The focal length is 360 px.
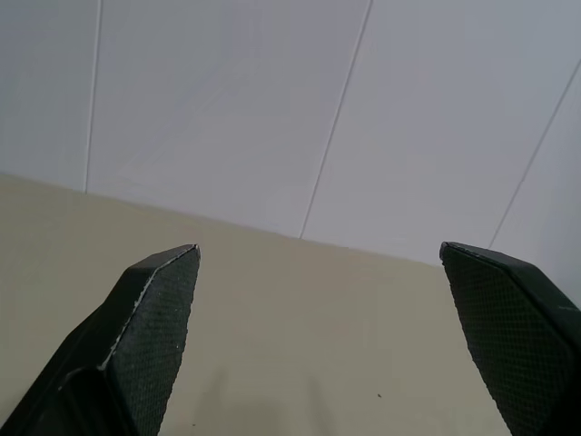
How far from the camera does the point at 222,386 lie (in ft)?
0.952

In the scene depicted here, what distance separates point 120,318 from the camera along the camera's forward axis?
0.208 ft

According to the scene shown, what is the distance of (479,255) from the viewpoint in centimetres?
8.3

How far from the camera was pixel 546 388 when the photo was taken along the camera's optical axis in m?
0.063

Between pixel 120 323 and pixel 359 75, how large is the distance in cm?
61.0

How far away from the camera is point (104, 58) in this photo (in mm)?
546

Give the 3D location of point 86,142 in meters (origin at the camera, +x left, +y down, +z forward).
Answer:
(0.345, -0.132, 0.595)

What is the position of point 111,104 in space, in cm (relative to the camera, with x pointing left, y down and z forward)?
(29.3, -18.8, 57.5)

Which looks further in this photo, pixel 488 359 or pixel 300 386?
pixel 300 386

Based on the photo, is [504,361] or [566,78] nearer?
[504,361]

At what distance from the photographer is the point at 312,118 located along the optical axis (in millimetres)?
618

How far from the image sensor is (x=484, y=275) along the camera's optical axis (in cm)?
8.1

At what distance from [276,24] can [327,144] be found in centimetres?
20.9

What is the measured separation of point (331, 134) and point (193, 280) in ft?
1.841

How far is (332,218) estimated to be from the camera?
27.34 inches

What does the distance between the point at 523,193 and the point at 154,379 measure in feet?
2.712

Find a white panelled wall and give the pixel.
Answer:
[272,108]

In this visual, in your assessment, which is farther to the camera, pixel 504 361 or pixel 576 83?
pixel 576 83
